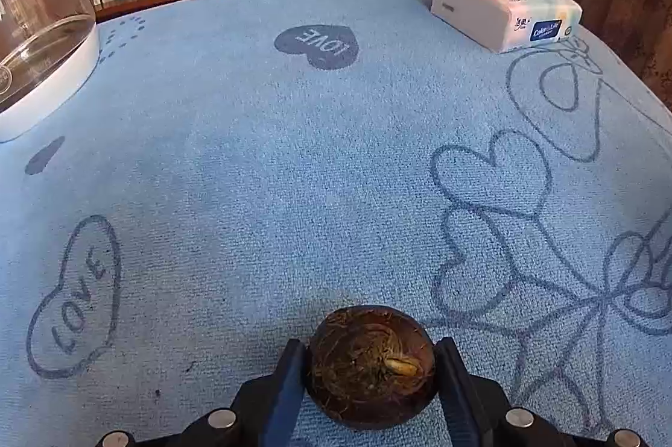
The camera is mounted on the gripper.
Prompt: What's the grasp width for the dark brown round fruit at (372, 356) (millimetres)?
Response: 38 mm

